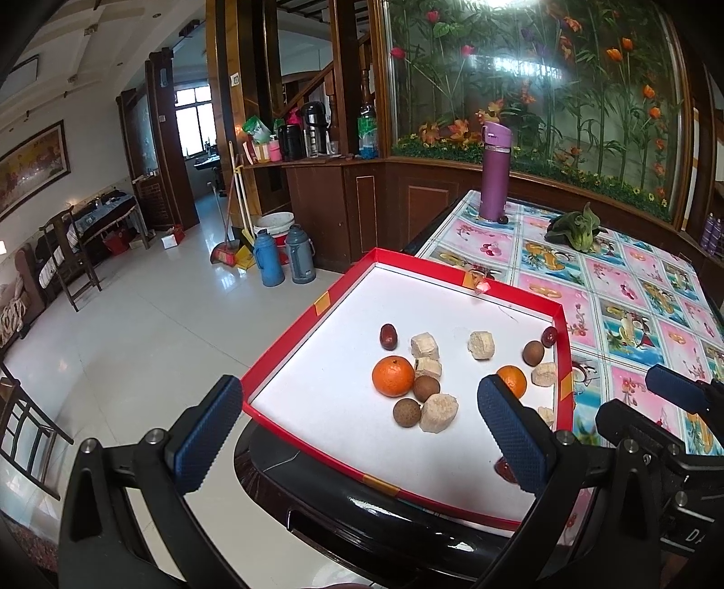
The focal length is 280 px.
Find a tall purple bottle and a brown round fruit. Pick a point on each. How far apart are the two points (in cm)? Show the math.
Tall purple bottle: pixel (498, 137), depth ≈ 44.5 cm
Brown round fruit: pixel (406, 412), depth ≈ 18.9 cm
Difference in the image plane ≈ 47.8 cm
Depth difference = 44.5 − 18.9 = 25.6 cm
Total distance = √(difference in the image plane² + depth difference²) = √(47.8² + 25.6²) = 54.2 cm
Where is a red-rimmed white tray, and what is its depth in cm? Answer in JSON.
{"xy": [310, 389], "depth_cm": 23.0}
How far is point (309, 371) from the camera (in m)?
0.24
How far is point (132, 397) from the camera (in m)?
1.01
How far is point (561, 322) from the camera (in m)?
0.26
